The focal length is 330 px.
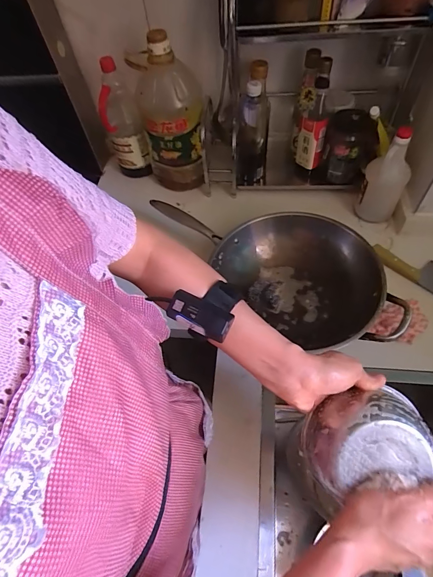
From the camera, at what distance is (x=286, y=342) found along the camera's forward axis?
379 mm

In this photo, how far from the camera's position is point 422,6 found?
58.3cm

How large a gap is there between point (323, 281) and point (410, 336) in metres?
0.193

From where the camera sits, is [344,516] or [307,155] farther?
[307,155]

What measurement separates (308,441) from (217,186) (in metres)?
0.676

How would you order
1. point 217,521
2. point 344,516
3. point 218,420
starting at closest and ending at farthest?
point 344,516
point 217,521
point 218,420

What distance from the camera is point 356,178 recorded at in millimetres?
855

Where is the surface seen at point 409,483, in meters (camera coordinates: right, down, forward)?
(0.194, 0.196, 0.336)

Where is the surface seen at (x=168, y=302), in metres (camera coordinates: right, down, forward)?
(-0.053, 0.016, 0.368)

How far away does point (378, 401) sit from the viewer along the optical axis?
0.371m

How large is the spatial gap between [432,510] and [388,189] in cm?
63.6

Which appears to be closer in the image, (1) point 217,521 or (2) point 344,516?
(2) point 344,516

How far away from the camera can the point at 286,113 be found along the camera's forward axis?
909 millimetres

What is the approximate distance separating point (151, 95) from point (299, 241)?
17.96 inches

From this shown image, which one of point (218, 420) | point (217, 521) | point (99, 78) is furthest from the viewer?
point (99, 78)

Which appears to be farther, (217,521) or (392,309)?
(392,309)

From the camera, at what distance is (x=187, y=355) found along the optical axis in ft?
2.423

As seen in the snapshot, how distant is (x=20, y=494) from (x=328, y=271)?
646mm

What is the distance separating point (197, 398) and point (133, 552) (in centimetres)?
21.0

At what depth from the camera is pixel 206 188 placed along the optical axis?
2.955ft

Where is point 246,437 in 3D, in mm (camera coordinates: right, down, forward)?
(52, 260, 582)

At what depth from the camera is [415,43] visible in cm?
64.5

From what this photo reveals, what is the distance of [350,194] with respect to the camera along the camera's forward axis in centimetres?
84.6
